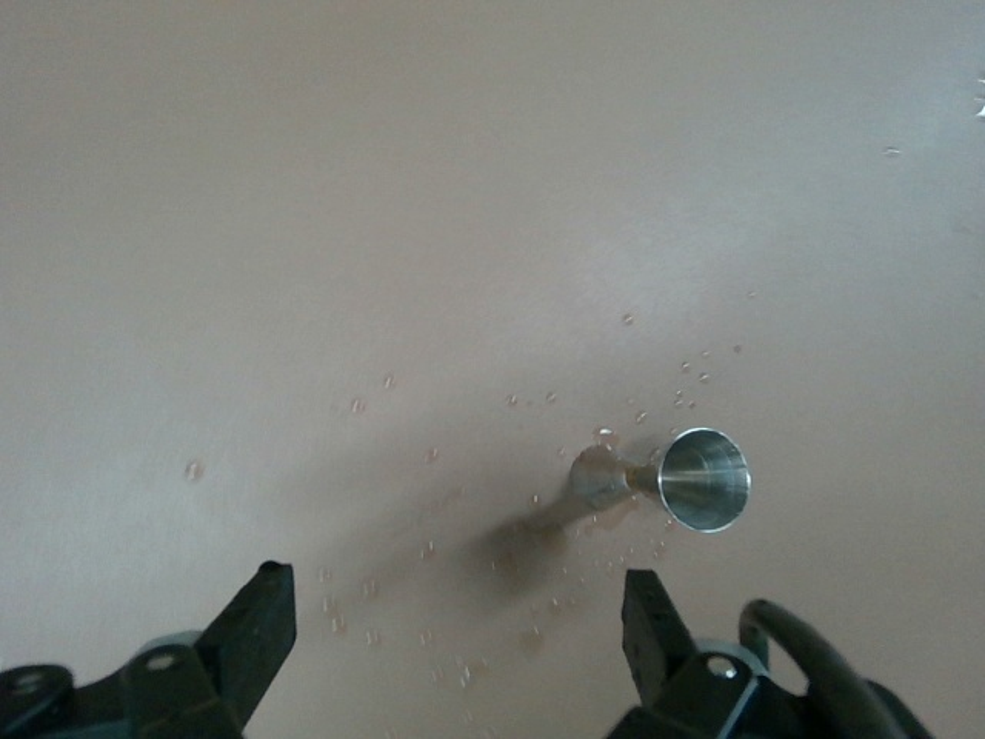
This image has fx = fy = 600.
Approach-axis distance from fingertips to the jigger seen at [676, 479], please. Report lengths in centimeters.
14.2
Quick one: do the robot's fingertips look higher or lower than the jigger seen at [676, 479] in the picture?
Lower
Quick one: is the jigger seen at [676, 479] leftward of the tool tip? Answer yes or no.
No
